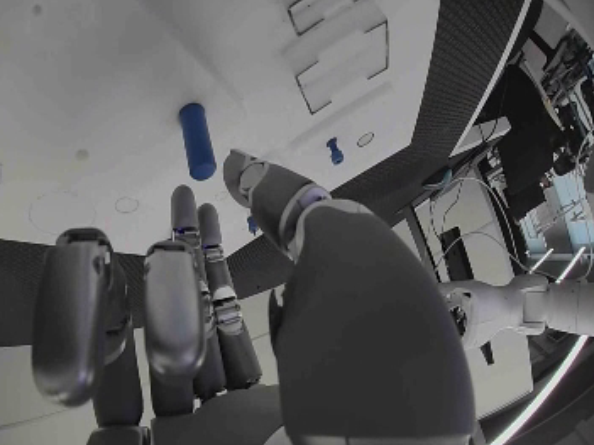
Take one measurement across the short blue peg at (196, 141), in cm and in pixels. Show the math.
Real size ≈ 4.5 cm
Edges: (189, 103), (205, 180)
Size in pixels = √((205 - 189)² + (180 - 103)²) = 79 px
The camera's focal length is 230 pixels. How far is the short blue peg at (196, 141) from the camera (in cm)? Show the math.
Depth = focal length · real size / size in pixels = 230 · 4.5 / 79 = 13.1 cm
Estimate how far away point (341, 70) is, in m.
0.131
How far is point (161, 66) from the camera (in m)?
0.103
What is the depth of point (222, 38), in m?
0.103
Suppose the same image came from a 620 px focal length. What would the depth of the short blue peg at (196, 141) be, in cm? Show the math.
Depth = focal length · real size / size in pixels = 620 · 4.5 / 79 = 35.3 cm
